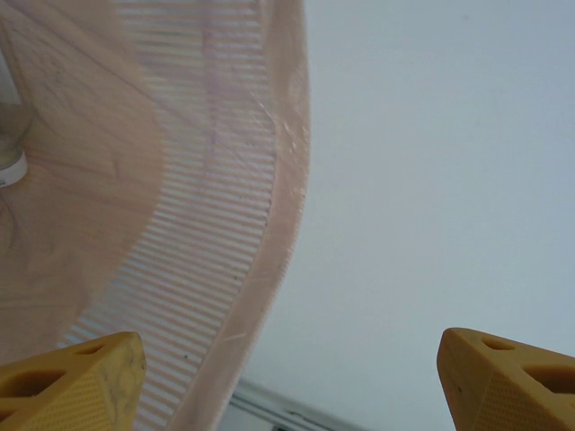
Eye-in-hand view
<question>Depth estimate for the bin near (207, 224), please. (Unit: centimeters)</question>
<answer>22.1 centimeters</answer>
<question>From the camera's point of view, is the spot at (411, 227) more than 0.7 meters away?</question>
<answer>no</answer>
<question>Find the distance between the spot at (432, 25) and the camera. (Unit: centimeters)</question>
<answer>38.4 centimeters</answer>
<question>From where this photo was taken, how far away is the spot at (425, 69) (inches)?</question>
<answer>16.1 inches</answer>
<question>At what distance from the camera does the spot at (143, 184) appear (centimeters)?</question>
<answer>24.4 centimeters</answer>
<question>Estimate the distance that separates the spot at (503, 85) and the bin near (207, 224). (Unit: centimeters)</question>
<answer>37.0 centimeters</answer>
